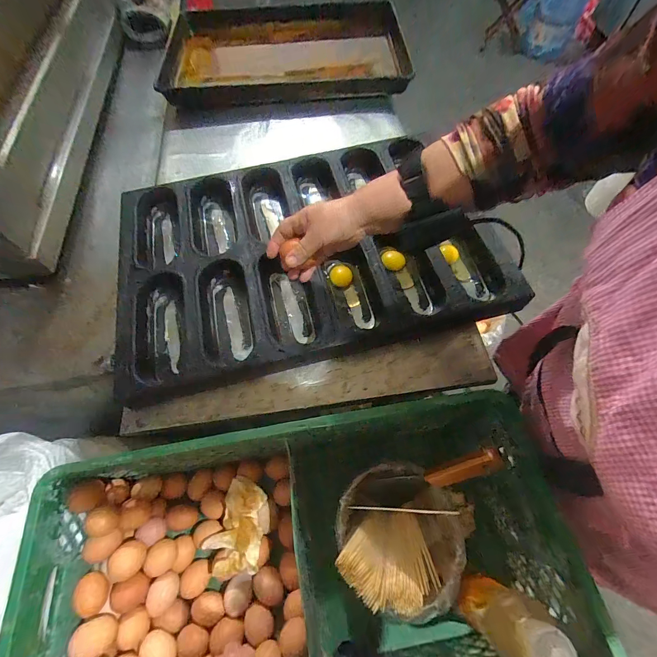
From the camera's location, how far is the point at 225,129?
0.721 metres

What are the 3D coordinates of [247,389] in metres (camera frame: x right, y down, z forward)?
(-0.119, 0.088, 0.471)

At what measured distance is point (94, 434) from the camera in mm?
717

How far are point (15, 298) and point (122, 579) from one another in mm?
511

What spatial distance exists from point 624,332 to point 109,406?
2.590 ft

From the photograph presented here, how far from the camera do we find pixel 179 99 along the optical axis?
73.2 cm

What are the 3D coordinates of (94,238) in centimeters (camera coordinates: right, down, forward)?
(-48.7, -18.7, 67.3)

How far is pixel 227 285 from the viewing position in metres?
0.535

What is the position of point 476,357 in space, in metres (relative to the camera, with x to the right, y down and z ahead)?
(0.214, 0.042, 0.468)

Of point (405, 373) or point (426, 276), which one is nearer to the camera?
point (405, 373)

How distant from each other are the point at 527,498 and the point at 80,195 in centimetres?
95.5

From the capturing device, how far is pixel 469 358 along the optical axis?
0.469m

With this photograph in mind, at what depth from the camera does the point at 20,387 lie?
1.707ft

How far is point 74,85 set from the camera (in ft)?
2.365

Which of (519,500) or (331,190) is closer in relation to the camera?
(519,500)

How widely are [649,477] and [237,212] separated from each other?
0.594 metres

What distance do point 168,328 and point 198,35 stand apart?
2.941 feet

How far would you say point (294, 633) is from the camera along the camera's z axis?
427 mm

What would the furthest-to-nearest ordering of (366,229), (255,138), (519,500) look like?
(255,138) → (519,500) → (366,229)

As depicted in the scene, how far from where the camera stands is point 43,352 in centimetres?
53.6

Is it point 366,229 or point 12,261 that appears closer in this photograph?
point 366,229

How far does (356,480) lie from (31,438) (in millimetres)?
532

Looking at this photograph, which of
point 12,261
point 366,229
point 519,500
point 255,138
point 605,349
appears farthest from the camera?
point 255,138
